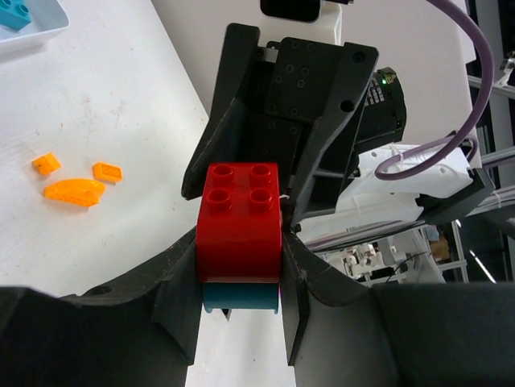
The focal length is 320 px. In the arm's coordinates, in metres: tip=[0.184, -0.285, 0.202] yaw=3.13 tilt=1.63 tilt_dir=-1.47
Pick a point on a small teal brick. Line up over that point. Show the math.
Small teal brick: pixel (17, 16)
Spot straight below the gripper: left of the picture
Offset right in the picture ≈ -0.133 m (as if seen from straight overhead; perspective puts the point's pixel right of the landing spot)
Offset up in the picture ≈ 0.230 m
Picture right, in the arm's axes = (cos(yaw), sin(yaw)) = (cos(3.13), sin(3.13)) = (-1.000, 0.012)
Picture up, in the arm's axes = (-sin(yaw), cos(yaw)) = (-0.012, -1.000)
Move = offset right × picture right + offset up × picture up = -0.133 × (-1.000, 0.012) + 0.230 × (-0.012, -1.000) = (0.130, -0.232) m
Target = tip + move = (0.184, -0.285) + (0.130, -0.232) = (0.314, -0.517) m
Distance to move = √(0.130² + (-0.232)²) = 0.266 m
Lined up to begin with (within 0.02 m)? 0.266 ≥ 0.02, so no
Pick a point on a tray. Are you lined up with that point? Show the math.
Tray: pixel (49, 16)
Spot straight below the gripper: left of the picture
Offset right in the picture ≈ -0.122 m (as if seen from straight overhead; perspective puts the point's pixel right of the landing spot)
Offset up in the picture ≈ 0.273 m
Picture right, in the arm's axes = (cos(yaw), sin(yaw)) = (cos(3.13), sin(3.13)) = (-1.000, 0.012)
Picture up, in the arm's axes = (-sin(yaw), cos(yaw)) = (-0.012, -1.000)
Move = offset right × picture right + offset up × picture up = -0.122 × (-1.000, 0.012) + 0.273 × (-0.012, -1.000) = (0.119, -0.274) m
Target = tip + move = (0.184, -0.285) + (0.119, -0.274) = (0.303, -0.559) m
Distance to move = √(0.119² + (-0.274)²) = 0.299 m
Lined up (within 0.02 m)? 0.299 ≥ 0.02, so no
